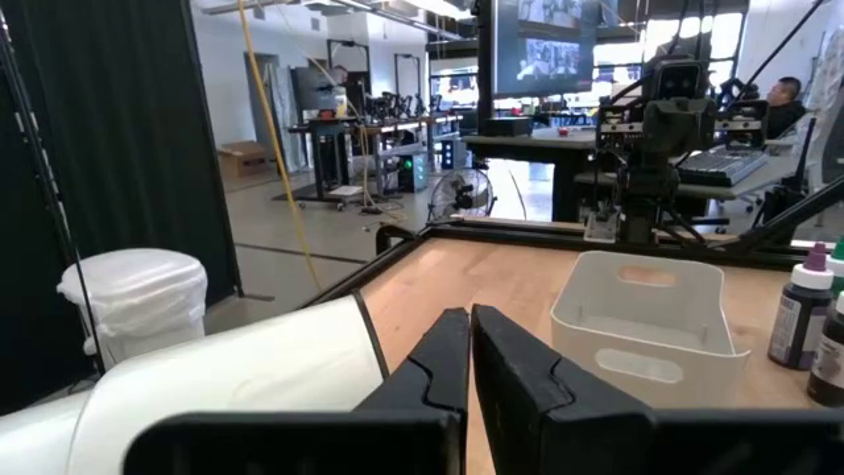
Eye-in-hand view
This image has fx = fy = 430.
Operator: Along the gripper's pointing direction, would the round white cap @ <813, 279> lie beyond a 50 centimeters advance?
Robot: No
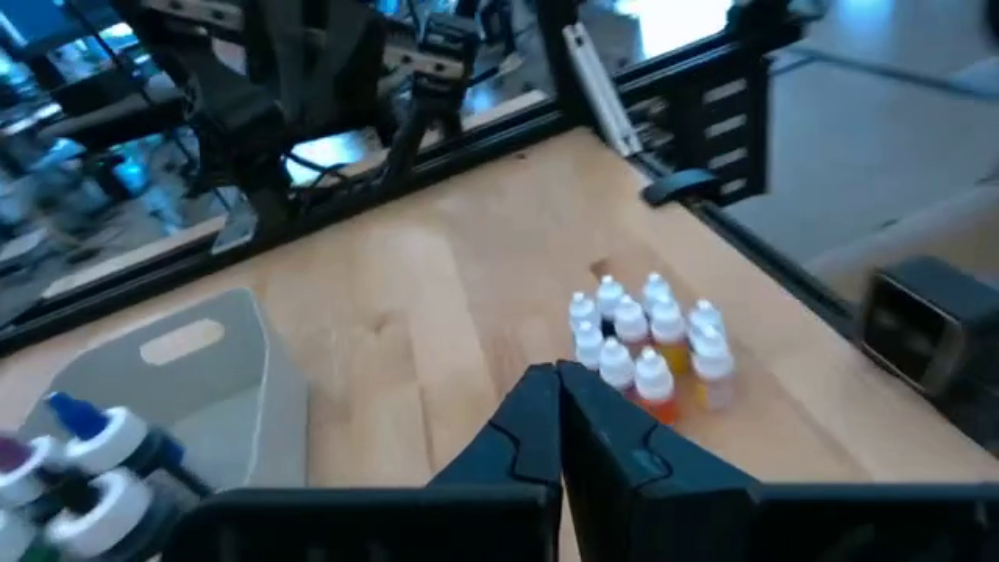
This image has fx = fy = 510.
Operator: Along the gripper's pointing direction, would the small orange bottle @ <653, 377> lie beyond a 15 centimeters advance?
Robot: No
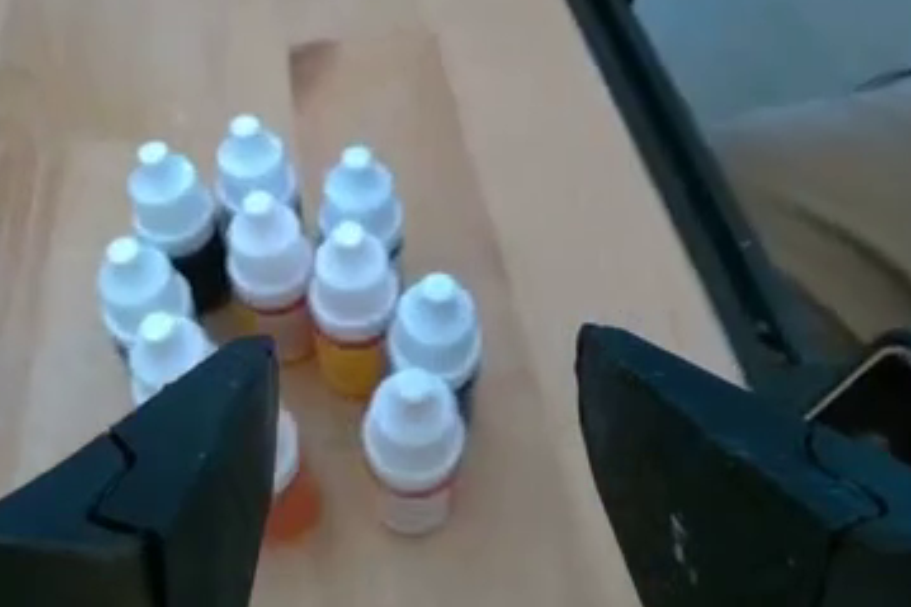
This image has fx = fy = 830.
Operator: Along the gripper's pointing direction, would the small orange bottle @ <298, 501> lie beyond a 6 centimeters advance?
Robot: No
